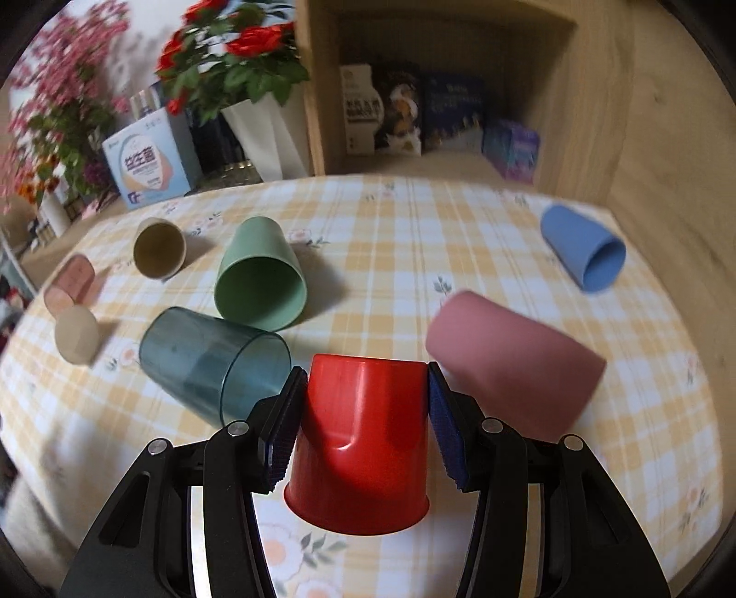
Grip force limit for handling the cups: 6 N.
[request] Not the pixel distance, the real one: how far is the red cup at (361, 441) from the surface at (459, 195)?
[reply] roughly 15.5 inches
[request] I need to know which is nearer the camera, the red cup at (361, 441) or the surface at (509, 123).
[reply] the red cup at (361, 441)
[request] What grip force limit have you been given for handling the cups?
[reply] The grip force limit is 6 N.
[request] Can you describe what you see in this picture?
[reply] A black two-fingered gripper holds a red cup over a table with a checked, floral cloth, where cups of various colours lie scattered, with flowers, boxes and a wooden shelf behind.
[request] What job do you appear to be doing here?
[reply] I seem to be picking up or gathering the cups scattered on the table.
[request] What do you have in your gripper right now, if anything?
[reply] An upside-down red cup.
